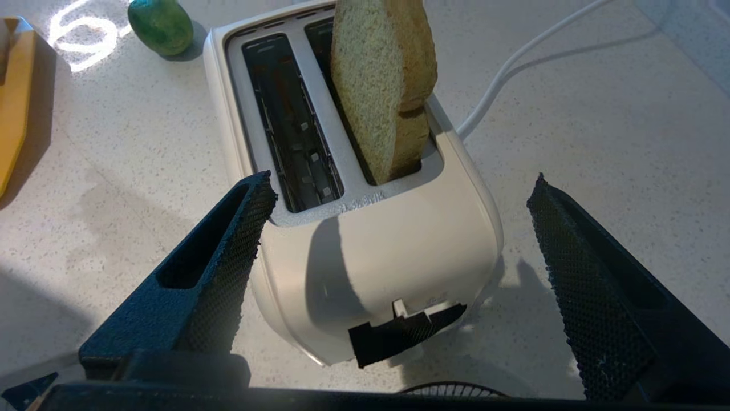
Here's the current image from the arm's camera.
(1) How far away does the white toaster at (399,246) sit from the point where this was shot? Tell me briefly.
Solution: The camera is 0.166 metres from the white toaster at (399,246).
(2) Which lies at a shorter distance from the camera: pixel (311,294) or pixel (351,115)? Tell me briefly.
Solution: Closer: pixel (311,294)
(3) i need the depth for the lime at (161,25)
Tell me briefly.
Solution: It's about 0.409 metres away.
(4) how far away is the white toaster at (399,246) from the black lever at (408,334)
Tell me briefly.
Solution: Roughly 0.040 metres.
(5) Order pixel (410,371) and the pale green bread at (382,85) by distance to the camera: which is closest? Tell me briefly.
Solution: The pale green bread at (382,85) is nearer.
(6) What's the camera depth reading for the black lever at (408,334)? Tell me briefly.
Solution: Roughly 0.166 metres from the viewpoint.
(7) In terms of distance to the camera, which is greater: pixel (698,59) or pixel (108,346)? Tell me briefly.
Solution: Pixel (698,59) is the more distant one.
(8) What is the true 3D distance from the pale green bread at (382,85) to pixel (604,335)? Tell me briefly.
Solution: Somewhere around 0.127 metres.
